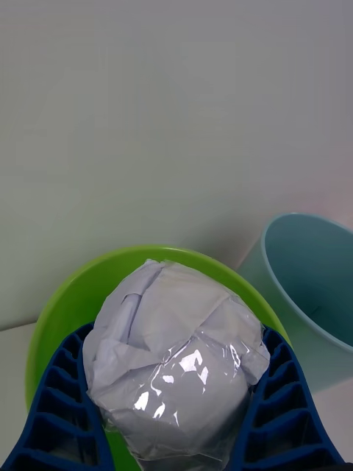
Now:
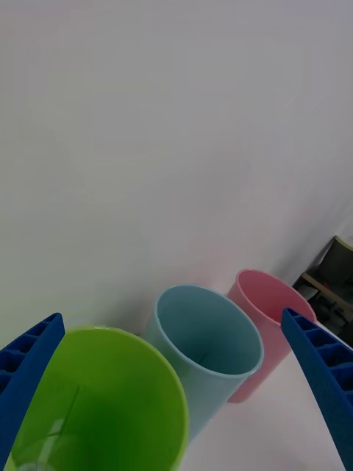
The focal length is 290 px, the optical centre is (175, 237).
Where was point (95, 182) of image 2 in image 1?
[194, 30]
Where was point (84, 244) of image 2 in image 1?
[172, 140]
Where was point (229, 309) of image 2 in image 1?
out of view
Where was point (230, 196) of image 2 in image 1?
out of view
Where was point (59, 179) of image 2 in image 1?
[140, 16]
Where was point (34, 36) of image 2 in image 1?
out of view
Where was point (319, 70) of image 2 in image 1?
out of view
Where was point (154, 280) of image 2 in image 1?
[258, 207]
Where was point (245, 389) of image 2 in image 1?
out of view
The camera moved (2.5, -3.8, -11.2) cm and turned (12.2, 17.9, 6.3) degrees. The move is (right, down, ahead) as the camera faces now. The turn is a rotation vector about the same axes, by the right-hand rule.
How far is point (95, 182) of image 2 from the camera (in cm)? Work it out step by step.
Match in image 1: (194, 30)
Lens distortion: small
With the camera's turn undone = (194, 30) rotated by (-12.2, -17.9, -6.3) degrees = (87, 110)
Shift in y = 110 - 182 = -72 px
Pixels from centre = 110 - 237 = -127 px
Depth = (focal length × move down - pixels from centre × move ahead) / shift = (290 × (-3.8) - (-127) × (-11.2)) / (-72) = (-1102 - 1422.4) / (-72) = -2524.4 / (-72) = 35.1 cm
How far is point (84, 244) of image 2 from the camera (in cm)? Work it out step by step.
Match in image 1: (172, 140)
Lens distortion: small
With the camera's turn undone = (172, 140) rotated by (-12.2, -17.9, -6.3) degrees = (73, 208)
Shift in y = 208 - 244 = -36 px
Pixels from centre = 208 - 237 = -29 px
Depth = (focal length × move down - pixels from centre × move ahead) / shift = (290 × (-3.8) - (-29) × (-11.2)) / (-36) = (-1102 - 324.8) / (-36) = -1426.8 / (-36) = 39.6 cm
